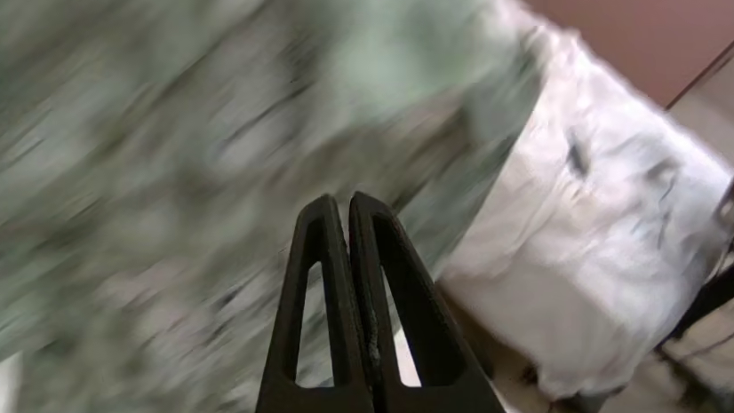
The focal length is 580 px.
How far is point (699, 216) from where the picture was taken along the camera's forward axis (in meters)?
1.60

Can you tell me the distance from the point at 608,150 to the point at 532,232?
0.37 m

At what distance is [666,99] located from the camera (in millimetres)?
2979

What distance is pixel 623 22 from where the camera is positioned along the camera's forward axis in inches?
110.59

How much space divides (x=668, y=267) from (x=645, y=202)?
0.627ft

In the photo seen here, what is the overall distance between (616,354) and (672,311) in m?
0.16

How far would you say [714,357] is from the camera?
7.239 feet

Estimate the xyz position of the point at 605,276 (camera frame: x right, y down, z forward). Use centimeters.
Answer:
(49.6, 15.1, 127.6)

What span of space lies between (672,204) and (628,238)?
11.92 inches

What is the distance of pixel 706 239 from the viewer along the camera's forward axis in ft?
5.09

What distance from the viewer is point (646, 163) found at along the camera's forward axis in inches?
60.91

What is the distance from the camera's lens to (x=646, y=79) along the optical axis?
294.1cm

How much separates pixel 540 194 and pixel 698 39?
2012 mm

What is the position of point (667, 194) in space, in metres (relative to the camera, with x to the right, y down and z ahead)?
(0.777, -0.029, 1.615)

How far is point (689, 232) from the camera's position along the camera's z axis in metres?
1.51

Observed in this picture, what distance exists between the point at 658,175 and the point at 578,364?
0.60 m

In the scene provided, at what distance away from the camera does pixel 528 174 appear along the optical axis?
4.120 feet

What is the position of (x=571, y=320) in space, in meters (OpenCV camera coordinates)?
(0.443, 0.252, 1.313)
